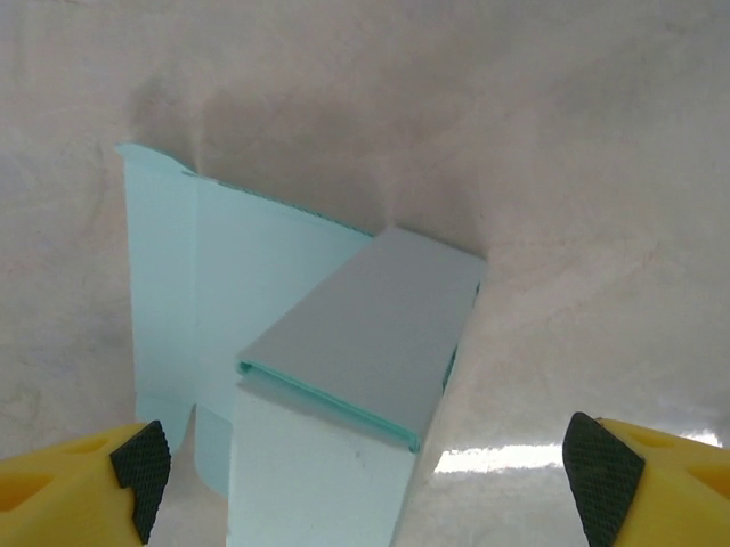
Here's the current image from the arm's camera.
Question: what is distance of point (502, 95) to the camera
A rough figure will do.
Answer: Approx. 6 inches

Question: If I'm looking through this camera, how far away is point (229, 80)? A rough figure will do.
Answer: Approx. 8 inches

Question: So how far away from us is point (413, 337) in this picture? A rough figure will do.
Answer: Approx. 4 inches

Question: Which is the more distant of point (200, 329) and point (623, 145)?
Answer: Point (200, 329)

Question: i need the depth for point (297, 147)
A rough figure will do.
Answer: Approx. 7 inches

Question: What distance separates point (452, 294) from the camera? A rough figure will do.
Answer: Approx. 5 inches

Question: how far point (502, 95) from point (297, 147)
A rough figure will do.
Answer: Approx. 3 inches

